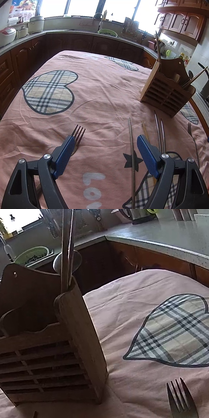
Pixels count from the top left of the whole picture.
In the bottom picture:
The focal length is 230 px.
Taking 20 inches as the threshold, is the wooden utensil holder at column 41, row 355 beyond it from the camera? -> No
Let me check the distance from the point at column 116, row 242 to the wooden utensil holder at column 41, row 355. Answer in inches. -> 39.1 inches
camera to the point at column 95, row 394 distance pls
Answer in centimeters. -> 23.9 centimeters
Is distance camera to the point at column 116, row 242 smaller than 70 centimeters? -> No
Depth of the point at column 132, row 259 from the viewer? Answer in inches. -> 40.0 inches
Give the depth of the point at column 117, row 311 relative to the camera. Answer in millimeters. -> 427 millimeters
